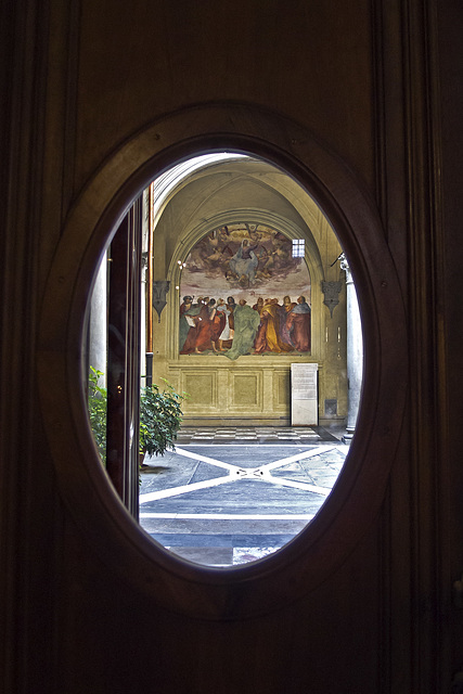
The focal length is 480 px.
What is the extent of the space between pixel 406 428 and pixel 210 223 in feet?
38.0

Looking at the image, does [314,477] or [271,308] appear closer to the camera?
[314,477]

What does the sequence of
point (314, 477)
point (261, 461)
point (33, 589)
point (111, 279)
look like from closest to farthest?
point (33, 589) → point (111, 279) → point (314, 477) → point (261, 461)

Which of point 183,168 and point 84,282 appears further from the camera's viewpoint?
point 183,168

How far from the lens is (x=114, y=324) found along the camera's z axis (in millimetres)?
1673

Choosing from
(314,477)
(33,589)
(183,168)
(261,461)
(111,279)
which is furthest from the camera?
(183,168)

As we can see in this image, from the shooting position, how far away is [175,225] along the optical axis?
11.7m

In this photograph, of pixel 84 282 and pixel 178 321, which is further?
pixel 178 321

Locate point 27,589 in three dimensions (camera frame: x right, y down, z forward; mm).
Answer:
(-379, 450, 893)

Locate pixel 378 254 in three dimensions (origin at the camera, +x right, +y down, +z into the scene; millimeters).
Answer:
(282, -177, 919)

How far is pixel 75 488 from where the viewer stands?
90cm

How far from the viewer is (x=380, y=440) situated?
897 mm

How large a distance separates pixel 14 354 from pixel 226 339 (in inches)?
444

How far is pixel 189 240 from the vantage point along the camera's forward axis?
39.1 ft

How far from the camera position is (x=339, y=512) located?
89cm

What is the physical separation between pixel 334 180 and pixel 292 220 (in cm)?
1150

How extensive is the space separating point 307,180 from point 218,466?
215 inches

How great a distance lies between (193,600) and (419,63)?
1.10 meters

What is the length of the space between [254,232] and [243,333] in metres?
2.65

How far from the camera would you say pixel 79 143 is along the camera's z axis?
94cm

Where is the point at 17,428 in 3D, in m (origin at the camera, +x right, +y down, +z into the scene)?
(-0.40, 0.15, 0.90)

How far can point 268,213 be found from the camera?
1205cm

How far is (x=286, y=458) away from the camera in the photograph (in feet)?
22.4
